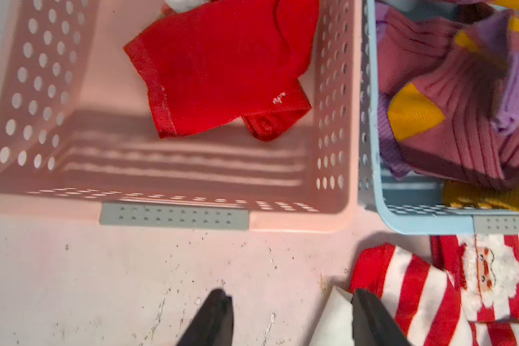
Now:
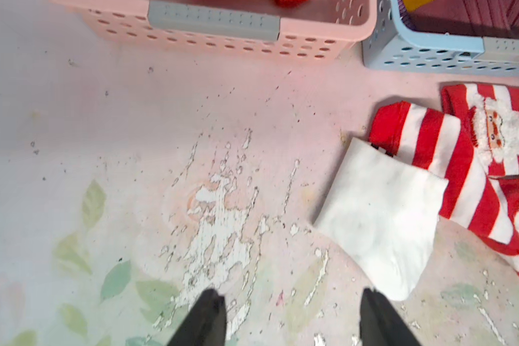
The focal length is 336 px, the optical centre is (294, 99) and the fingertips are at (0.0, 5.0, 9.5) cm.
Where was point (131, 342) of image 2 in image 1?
out of view
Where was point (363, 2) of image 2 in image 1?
[343, 173]
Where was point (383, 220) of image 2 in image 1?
out of view
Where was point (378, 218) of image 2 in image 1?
out of view
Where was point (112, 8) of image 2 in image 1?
[61, 213]
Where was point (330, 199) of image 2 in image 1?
out of view
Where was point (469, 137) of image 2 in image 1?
[458, 283]
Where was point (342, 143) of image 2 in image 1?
[322, 291]
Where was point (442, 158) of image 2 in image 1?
[427, 311]
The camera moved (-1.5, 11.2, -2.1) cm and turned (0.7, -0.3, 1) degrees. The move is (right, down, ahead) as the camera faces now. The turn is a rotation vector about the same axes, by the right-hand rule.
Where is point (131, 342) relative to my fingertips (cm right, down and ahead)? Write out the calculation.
In image 1: out of view, so can't triangulate
Depth ≈ 22.9 cm
Right of the camera ≈ -11.1 cm
Down from the camera ≈ 15.4 cm
Offset = (right, down, depth) - fingertips = (-11.1, 15.4, 22.9) - (0.0, 5.0, 9.5) = (-11.1, 10.4, 13.4) cm
Between the fingers? no
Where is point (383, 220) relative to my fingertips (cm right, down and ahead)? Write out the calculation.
In image 1: out of view, so can't triangulate
Depth ≈ 25.4 cm
Right of the camera ≈ 6.8 cm
Down from the camera ≈ 8.5 cm
Offset = (right, down, depth) - fingertips = (6.8, 8.5, 25.4) - (0.0, 5.0, 9.5) = (6.8, 3.5, 15.9) cm
Between the fingers? no
